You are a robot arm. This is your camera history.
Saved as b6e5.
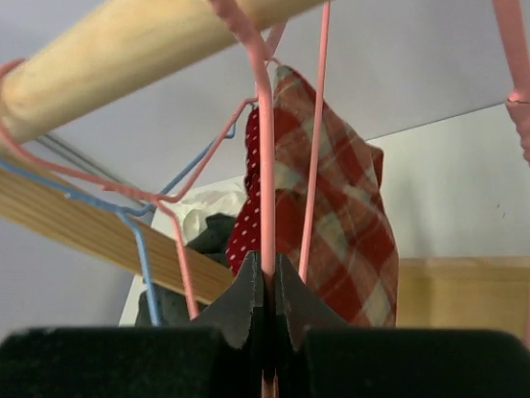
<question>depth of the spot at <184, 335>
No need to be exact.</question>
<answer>~33 millimetres</answer>
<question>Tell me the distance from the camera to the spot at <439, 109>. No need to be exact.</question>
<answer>~692 millimetres</answer>
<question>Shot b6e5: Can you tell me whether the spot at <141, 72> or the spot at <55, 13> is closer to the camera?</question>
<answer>the spot at <141, 72></answer>
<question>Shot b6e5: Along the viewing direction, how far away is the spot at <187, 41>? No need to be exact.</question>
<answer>~118 millimetres</answer>
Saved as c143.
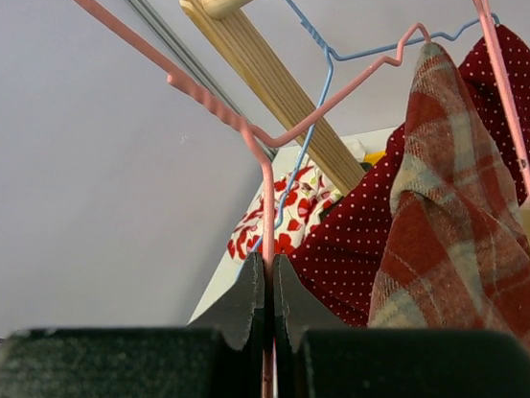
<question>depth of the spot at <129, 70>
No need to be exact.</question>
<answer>~961 millimetres</answer>
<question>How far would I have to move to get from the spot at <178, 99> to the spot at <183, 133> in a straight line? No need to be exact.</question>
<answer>~92 millimetres</answer>
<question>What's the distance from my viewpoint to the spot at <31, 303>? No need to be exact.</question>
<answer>~785 millimetres</answer>
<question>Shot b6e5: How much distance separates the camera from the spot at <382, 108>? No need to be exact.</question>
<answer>~709 millimetres</answer>
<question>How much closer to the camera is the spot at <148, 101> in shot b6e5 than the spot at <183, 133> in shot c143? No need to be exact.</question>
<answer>281 millimetres</answer>
